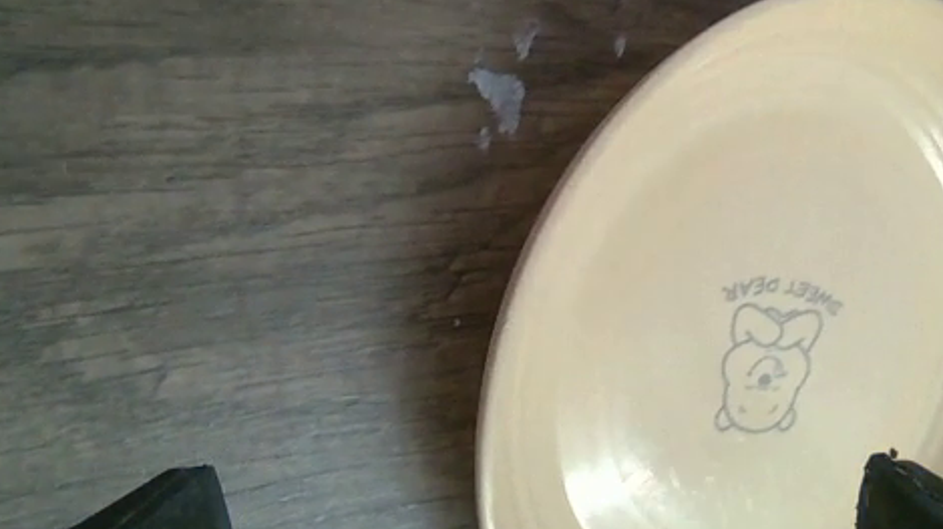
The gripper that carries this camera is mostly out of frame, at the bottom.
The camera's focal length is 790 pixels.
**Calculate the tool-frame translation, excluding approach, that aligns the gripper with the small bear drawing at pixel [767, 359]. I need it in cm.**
right by 6.2 centimetres and down by 5.3 centimetres

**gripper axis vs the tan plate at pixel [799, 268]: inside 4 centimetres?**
nope

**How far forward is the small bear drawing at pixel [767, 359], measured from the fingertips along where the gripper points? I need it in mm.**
108 millimetres

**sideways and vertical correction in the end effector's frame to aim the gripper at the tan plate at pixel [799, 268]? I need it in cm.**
right by 7.1 centimetres and down by 3.0 centimetres

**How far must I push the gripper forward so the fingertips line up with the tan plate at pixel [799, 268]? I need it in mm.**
118 millimetres

